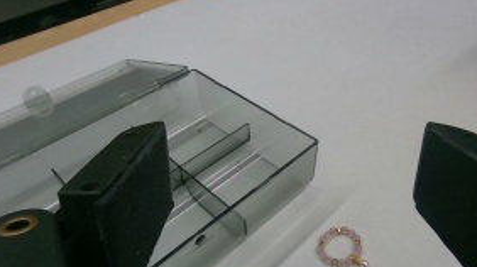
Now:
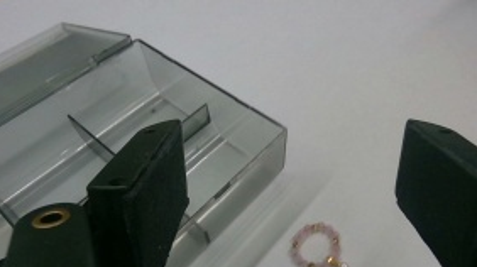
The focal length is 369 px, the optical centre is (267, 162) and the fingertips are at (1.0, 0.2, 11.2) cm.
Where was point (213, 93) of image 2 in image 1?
[256, 113]
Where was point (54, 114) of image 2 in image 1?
[121, 125]
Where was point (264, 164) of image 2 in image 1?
[294, 174]
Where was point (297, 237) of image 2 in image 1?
[323, 237]
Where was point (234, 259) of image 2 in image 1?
[266, 253]
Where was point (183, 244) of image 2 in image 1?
[219, 237]
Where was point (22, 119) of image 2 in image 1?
[96, 126]
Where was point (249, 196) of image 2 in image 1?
[280, 202]
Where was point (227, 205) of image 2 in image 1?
[259, 207]
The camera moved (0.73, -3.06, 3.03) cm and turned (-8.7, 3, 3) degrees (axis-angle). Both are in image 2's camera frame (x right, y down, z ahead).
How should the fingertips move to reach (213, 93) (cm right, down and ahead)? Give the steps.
In image 1: (256, 113)
Lens distortion: small
With the camera's turn undone = (256, 113) rotated by (8.7, -3, -3) degrees = (232, 55)
Disparity in y = 55 − 93 = -38 px
Pixels from centre = 55 − 162 = -107 px
Depth = (focal length × move down − pixels from centre × move ahead) ÷ disparity = (369 × (-3.06) − (-107) × 3.03) ÷ (-38) = (-1129.14 − (-324.21)) ÷ (-38) = -804.93 ÷ (-38) = 21.2 cm
Right of the camera = (x − centre x) × depth ÷ focal length = (213 − 267) × 21.2 ÷ 369 = -3.1 cm
Down from the camera = (y − centre y) × depth ÷ focal length = (93 − 162) × 21.2 ÷ 369 = -4.0 cm
From the fingertips = (right, down, depth) − fingertips = (-3.1, -4.0, 21.2) − (1.0, 0.2, 11.2) = (-4.1, -4.2, 10.0) cm
Between the fingers? no
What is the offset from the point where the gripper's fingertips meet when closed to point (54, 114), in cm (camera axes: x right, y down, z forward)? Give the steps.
In image 1: (121, 125)
Lens distortion: small
With the camera's turn undone = (121, 125) rotated by (8.7, -3, -3) degrees = (91, 74)
Disparity in y = 74 − 114 = -40 px
Pixels from centre = 74 − 162 = -88 px
Depth = (focal length × move down − pixels from centre × move ahead) ÷ disparity = (369 × (-3.06) − (-88) × 3.03) ÷ (-40) = (-1129.14 − (-266.64)) ÷ (-40) = -862.5 ÷ (-40) = 21.6 cm
Right of the camera ≈ -12.6 cm
Down from the camera ≈ -2.9 cm
From the fingertips = (right, down, depth) − fingertips = (-12.6, -2.9, 21.6) − (1.0, 0.2, 11.2) = (-13.6, -3.1, 10.4) cm
Between the fingers? no
